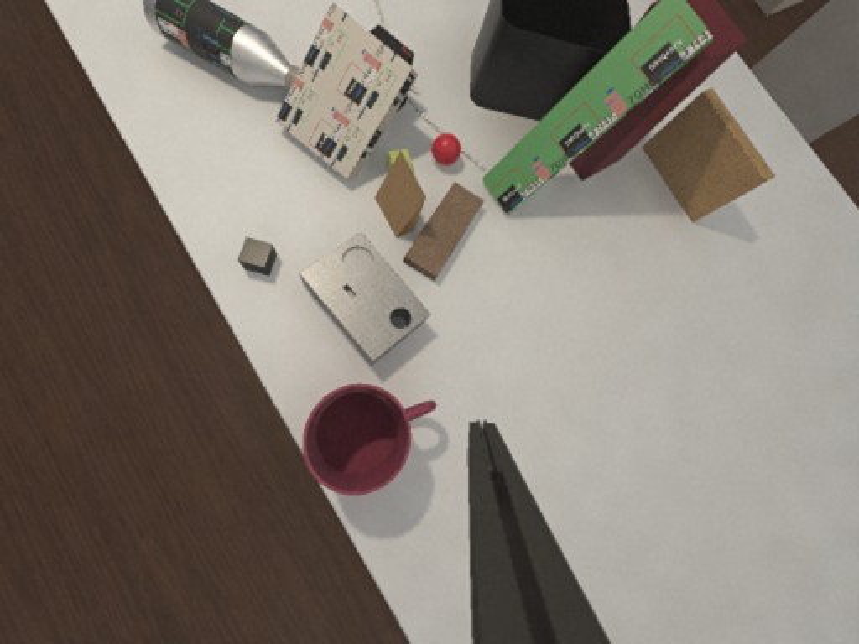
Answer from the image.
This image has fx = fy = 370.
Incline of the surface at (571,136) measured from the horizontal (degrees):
55 deg
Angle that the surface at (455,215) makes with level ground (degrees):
0 deg
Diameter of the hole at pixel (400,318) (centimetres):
2.4 centimetres
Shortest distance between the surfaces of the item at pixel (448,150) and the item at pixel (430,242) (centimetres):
2.6 centimetres
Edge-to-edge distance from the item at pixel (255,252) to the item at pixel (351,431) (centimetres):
15.8 centimetres
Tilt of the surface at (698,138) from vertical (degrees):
0 deg
